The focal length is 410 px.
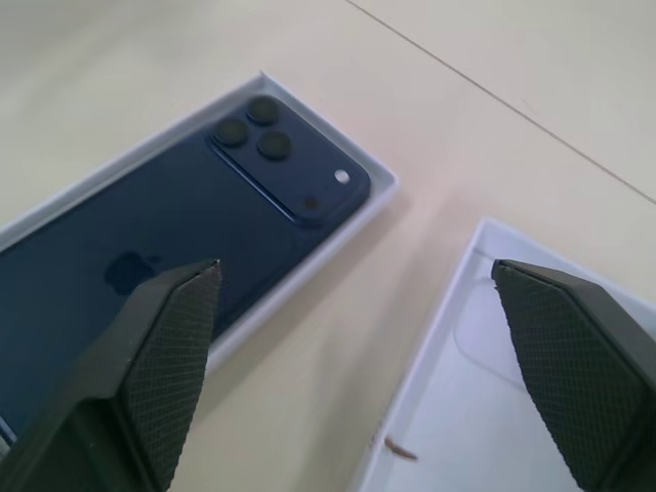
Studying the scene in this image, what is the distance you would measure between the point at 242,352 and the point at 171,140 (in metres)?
0.108

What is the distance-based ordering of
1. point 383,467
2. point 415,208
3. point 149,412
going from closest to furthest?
1. point 149,412
2. point 383,467
3. point 415,208

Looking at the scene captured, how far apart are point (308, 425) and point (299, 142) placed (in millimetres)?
122

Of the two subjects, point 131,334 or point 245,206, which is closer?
point 131,334

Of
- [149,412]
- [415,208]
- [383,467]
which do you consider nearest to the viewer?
[149,412]

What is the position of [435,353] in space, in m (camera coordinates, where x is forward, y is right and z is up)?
(0.159, 0.044, -0.043)

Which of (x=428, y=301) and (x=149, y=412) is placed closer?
(x=149, y=412)

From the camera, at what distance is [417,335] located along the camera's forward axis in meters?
0.162

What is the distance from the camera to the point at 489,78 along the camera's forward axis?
0.800ft

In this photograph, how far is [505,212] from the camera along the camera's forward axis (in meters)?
0.197

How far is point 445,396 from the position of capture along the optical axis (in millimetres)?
152

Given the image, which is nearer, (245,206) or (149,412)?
(149,412)

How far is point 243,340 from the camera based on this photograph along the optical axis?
0.509 feet

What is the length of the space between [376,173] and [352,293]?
0.063 meters

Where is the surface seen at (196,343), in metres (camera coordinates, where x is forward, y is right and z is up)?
(0.081, -0.025, -0.020)

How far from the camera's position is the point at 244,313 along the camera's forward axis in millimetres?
157

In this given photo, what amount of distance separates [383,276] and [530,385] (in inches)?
3.72

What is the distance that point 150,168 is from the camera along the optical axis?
0.578 feet

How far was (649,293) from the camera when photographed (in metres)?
0.186

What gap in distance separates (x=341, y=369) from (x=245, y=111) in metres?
0.127

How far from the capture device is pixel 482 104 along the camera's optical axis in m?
0.233

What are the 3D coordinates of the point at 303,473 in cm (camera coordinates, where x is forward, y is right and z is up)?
(13.7, -0.6, -7.8)

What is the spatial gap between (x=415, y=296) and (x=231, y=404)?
0.277 feet
